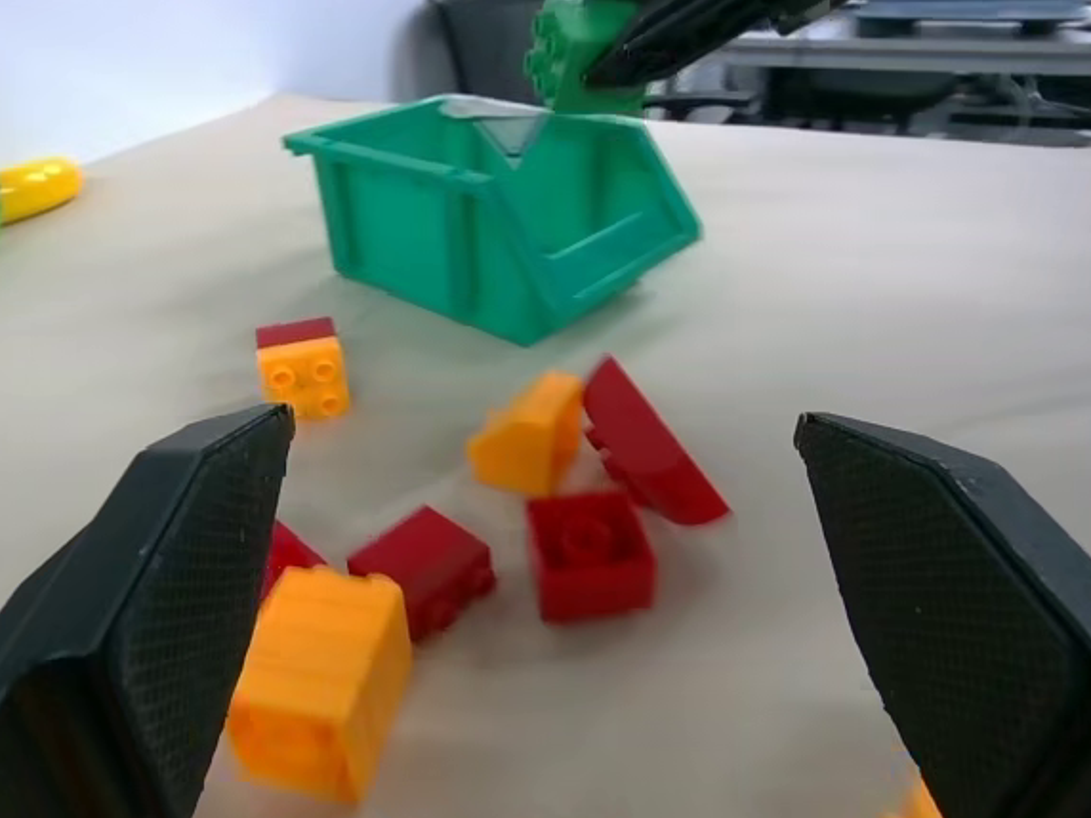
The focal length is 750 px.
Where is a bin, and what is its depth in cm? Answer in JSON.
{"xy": [500, 214], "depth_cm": 32.2}
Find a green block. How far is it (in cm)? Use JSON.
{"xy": [576, 27], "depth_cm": 27.4}
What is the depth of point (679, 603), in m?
0.21
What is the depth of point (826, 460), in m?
0.10
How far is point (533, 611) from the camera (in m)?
0.21
